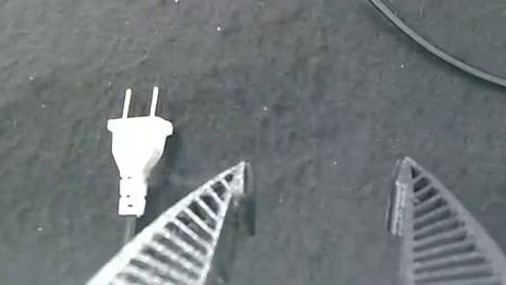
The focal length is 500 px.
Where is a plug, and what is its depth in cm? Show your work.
Position in the image: (141, 146)
Edges: (113, 156), (164, 149)
Apparent size = sqrt((164 - 113)**2 + (156 - 149)**2) = 51 px
Actual size ~ 2.0 cm
Depth = focal length * actual size / apparent size = 500 * 2.0 / 51 = 19.6 cm
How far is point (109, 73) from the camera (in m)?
0.228
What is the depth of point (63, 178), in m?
0.213
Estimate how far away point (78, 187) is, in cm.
20.9
